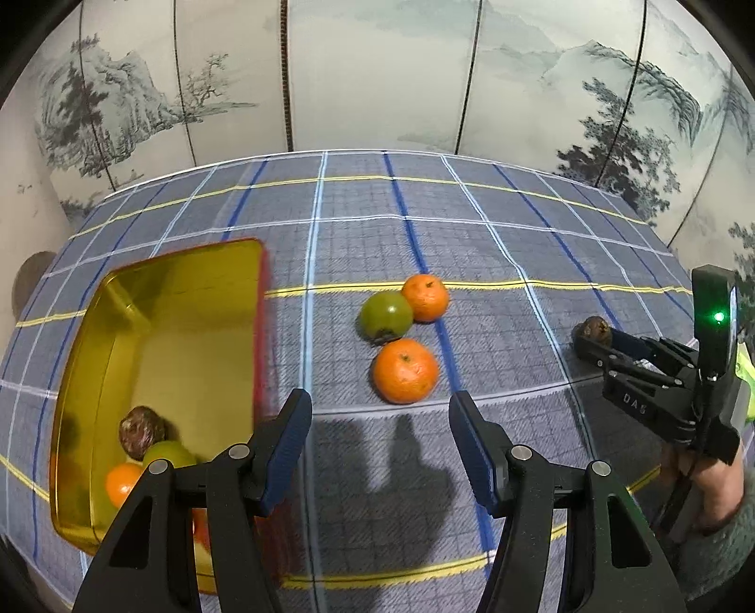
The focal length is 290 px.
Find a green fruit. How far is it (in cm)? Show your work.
Pixel: (386, 316)
Opposite edges: (358, 325), (411, 308)
Apparent size = √((411 - 358)² + (325 - 308)²) = 56 px
Real size ≈ 3.8 cm
Distance from the camera = focal length · real size / apparent size = 290 · 3.8 / 56 = 19.7 cm
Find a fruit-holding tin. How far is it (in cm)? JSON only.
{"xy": [174, 335], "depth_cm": 20.2}
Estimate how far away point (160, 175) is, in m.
0.835
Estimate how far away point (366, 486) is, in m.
0.150
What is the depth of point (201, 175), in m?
0.399
